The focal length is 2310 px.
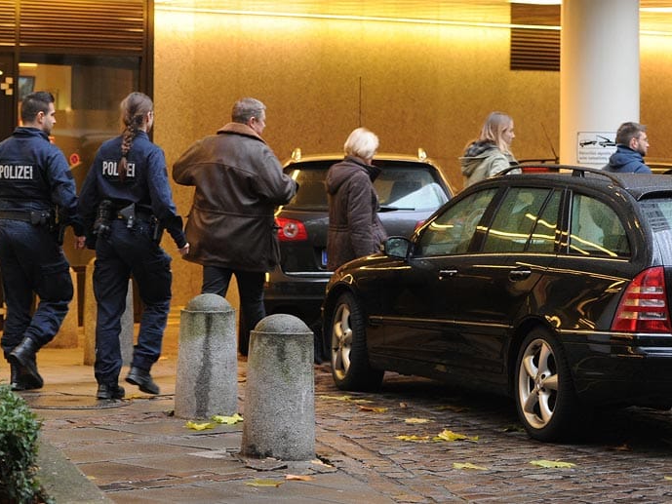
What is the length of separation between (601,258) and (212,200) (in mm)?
3939

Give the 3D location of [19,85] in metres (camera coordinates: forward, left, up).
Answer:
(21.41, 2.93, 1.55)

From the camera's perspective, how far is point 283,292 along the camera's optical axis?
1767 centimetres

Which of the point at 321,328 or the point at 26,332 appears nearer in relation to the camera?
the point at 26,332

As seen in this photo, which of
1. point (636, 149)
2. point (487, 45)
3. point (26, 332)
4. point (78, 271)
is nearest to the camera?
point (26, 332)

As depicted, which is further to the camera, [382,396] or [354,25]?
[354,25]

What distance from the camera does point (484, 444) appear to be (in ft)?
40.9

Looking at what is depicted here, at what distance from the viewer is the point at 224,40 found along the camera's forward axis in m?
24.4

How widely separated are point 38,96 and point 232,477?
4.66 meters

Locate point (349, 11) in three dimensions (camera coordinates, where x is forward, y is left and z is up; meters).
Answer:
(25.04, -0.15, 2.61)

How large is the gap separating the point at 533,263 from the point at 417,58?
43.8 ft

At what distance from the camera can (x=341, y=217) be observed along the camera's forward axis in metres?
17.0

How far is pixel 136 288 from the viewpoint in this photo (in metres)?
22.4

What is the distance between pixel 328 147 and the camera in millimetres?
25339

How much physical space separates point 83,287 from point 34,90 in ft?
6.27

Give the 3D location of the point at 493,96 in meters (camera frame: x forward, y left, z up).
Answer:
(26.43, -1.79, 1.78)

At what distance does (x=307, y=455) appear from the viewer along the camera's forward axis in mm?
11302

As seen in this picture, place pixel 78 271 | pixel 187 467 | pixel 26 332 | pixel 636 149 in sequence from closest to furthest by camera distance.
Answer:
pixel 187 467 → pixel 26 332 → pixel 636 149 → pixel 78 271

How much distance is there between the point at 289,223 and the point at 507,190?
438 cm

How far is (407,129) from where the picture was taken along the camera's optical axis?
25885mm

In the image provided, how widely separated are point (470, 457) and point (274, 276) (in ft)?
19.7

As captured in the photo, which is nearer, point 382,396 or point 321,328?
point 382,396

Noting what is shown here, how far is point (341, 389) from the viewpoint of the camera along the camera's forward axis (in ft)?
51.5
